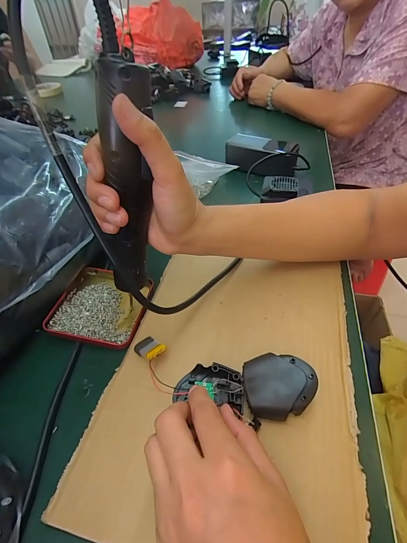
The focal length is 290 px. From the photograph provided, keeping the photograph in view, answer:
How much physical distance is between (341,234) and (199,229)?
16.1 centimetres

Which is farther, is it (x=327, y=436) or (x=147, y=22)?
(x=147, y=22)

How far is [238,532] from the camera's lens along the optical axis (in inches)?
5.48

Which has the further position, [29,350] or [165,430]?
[29,350]

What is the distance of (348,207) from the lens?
31.0 centimetres

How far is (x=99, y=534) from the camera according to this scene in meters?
0.20

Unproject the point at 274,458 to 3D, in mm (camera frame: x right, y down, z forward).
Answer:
(56, 148, 226)

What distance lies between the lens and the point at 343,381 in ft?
0.86

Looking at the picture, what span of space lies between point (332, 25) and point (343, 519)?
1.04m

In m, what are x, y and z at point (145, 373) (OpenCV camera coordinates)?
(-0.055, 0.097, 0.272)

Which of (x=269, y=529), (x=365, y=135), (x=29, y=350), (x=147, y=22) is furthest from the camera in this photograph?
(x=147, y=22)

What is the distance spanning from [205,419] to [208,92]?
106.2 centimetres

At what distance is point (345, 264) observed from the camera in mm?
360

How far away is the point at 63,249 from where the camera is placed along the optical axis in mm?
316

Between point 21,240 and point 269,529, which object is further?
point 21,240

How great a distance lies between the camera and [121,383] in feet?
0.87

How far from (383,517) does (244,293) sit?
0.22m

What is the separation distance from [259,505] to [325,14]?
1.12m

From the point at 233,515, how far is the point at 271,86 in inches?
36.26

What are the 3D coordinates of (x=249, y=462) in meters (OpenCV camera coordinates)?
(0.026, 0.107, 0.160)

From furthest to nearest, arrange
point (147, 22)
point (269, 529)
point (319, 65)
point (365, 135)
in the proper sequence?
point (147, 22) → point (319, 65) → point (365, 135) → point (269, 529)

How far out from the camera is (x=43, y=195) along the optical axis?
1.018 ft

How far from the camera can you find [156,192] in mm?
237
